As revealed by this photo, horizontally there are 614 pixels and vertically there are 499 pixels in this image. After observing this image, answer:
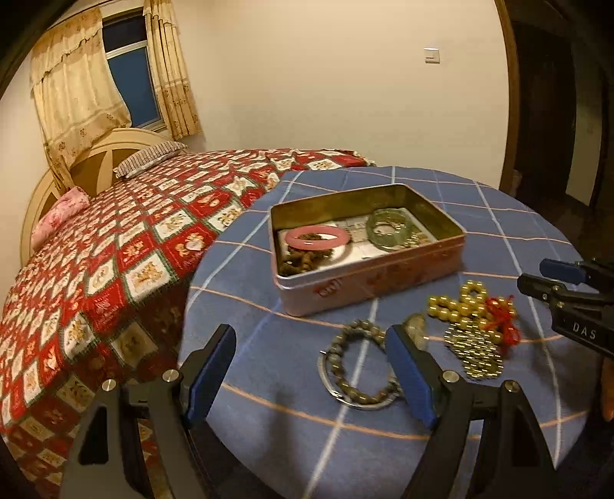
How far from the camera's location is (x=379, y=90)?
1.13 m

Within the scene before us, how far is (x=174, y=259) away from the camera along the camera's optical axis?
34.5 centimetres

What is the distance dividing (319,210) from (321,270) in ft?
0.51

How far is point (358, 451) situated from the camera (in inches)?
4.36

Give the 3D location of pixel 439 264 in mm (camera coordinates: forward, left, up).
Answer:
(216, -133, 0)

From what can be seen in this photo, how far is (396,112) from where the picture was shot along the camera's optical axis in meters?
1.17

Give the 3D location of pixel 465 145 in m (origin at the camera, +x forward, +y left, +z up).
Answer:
(1.004, -0.890, 0.680)

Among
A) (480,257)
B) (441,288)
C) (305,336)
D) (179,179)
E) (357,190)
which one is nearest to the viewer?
(305,336)

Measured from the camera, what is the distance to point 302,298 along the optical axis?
20.5 cm

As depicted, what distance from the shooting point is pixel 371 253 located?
0.903 ft

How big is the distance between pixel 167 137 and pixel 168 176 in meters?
1.23

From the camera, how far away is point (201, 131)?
1953mm

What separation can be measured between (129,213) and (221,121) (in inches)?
79.50

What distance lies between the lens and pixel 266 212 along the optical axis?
1.249 ft

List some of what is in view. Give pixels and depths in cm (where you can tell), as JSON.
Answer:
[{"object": "green bracelet", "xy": [390, 227]}, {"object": "grey bead bracelet", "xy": [354, 359]}, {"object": "red tassel", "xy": [501, 316], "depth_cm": 14.7}, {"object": "open pink tin", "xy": [368, 282], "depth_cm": 21.0}, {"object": "red patterned quilt", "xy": [114, 245], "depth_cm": 39.7}, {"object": "pink bangle", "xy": [316, 236]}]

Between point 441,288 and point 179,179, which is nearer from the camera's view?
point 441,288

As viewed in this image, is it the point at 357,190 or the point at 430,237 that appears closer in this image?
the point at 430,237

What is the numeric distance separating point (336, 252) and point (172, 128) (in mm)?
2243
